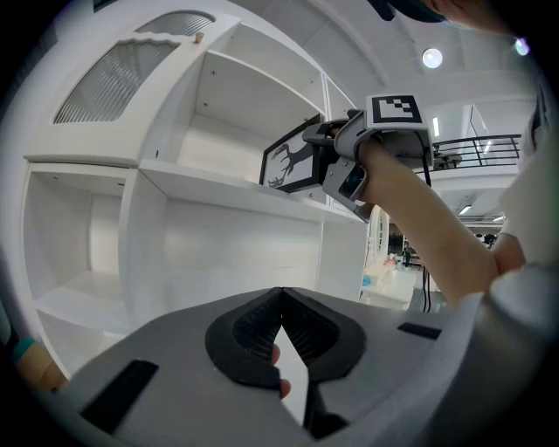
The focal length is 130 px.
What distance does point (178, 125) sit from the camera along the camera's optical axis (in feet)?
0.78

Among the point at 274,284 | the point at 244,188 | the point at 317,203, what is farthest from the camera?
the point at 274,284

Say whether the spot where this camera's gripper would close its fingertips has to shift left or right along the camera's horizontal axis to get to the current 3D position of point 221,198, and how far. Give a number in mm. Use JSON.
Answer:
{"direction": "left", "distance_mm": 154}

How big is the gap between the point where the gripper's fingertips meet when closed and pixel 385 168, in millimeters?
158

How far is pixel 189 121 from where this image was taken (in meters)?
0.33

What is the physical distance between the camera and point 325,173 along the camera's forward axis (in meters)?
0.20

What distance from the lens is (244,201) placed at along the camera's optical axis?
322mm

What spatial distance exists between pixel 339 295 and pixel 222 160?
780mm

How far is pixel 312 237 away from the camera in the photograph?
25.83 inches

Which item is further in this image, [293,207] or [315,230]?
[315,230]

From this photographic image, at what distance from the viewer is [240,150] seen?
0.45 meters

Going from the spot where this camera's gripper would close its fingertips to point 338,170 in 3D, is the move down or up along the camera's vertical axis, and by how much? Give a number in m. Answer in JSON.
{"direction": "up", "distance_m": 0.118}

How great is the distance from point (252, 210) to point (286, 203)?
20.6 centimetres

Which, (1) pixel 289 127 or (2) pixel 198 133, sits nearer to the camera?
(2) pixel 198 133

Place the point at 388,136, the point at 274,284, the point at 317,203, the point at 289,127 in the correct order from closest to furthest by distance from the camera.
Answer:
the point at 388,136, the point at 317,203, the point at 289,127, the point at 274,284

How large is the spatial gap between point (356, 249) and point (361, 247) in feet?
0.07

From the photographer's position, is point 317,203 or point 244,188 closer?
point 244,188

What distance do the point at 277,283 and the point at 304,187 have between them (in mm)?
462

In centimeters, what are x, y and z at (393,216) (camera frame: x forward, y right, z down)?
(11.9, 12.5, -0.7)

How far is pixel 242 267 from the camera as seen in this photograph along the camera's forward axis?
45.5cm

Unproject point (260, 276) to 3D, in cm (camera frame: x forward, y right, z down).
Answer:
(49.8, -7.6, 21.2)

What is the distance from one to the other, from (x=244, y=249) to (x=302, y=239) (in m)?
0.28

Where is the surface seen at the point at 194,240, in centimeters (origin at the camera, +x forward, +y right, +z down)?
(36.7, -26.6, 5.5)

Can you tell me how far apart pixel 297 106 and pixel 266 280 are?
2.088 ft

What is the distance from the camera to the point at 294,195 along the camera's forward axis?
0.898ft

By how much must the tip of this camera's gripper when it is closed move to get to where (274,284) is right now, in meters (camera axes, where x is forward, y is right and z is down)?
(0.425, -0.030, 0.210)

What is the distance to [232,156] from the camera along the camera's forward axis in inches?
17.07
